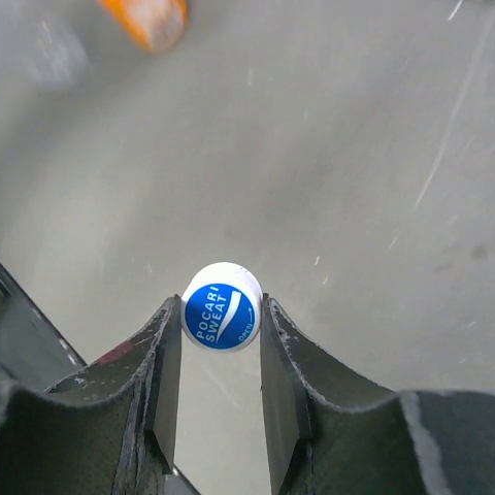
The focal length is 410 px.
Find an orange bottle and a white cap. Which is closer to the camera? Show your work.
Orange bottle: at (155, 23), depth: about 35.5 cm
White cap: at (221, 299), depth: about 13.9 cm
Compare the depths: 13.9 < 35.5
Closer to the camera: white cap
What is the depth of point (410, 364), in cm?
26.6
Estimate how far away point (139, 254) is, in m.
0.35
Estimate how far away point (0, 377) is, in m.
0.37
